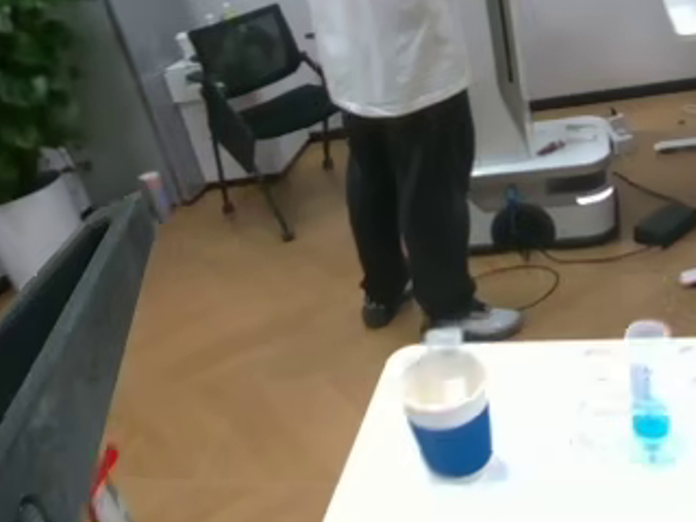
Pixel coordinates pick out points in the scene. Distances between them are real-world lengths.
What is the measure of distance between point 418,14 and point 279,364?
1081mm

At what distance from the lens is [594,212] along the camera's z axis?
2.131 m

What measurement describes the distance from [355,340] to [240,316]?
1.601ft

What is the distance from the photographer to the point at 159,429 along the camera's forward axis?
1.942m

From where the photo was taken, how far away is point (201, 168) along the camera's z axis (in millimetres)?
3528

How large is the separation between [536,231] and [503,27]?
0.634 metres

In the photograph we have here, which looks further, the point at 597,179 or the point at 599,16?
the point at 599,16

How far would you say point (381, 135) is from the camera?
1706mm

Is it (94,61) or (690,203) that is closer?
(690,203)

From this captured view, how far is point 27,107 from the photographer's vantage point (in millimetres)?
2558

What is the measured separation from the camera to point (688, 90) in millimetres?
3215

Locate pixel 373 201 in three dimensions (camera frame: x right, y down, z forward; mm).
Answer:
(67, -158, 1845)

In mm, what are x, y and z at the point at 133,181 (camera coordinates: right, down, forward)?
(-1034, -386, 3432)

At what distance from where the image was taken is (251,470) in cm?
170.9

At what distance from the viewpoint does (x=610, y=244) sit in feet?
7.148

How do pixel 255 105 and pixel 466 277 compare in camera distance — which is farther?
pixel 255 105

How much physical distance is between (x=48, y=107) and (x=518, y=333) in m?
1.937

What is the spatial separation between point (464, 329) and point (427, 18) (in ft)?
2.688

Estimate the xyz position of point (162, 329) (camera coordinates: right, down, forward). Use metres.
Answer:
(-0.634, 0.233, 2.432)

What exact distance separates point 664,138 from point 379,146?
5.328ft

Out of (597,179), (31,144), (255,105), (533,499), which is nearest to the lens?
(533,499)

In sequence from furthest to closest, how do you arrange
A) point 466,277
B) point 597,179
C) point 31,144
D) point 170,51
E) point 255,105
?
point 170,51, point 255,105, point 31,144, point 597,179, point 466,277

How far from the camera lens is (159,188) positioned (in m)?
3.307
